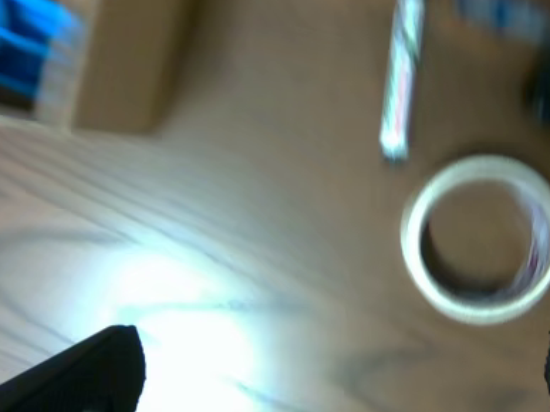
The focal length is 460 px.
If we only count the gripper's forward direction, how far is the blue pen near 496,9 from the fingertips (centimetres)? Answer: The blue pen near 496,9 is 22.5 cm ahead.
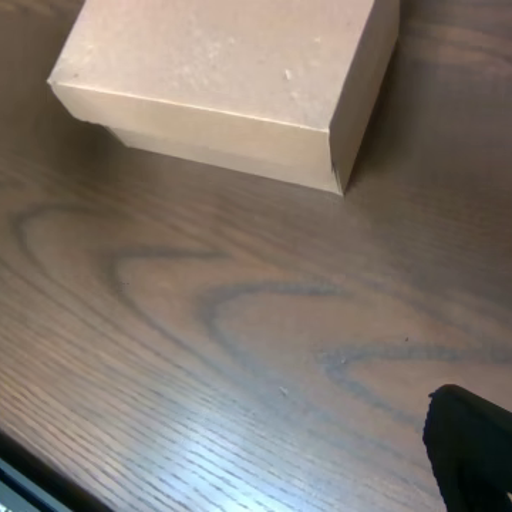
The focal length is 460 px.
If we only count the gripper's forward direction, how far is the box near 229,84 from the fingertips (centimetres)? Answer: The box is 20.0 cm ahead.
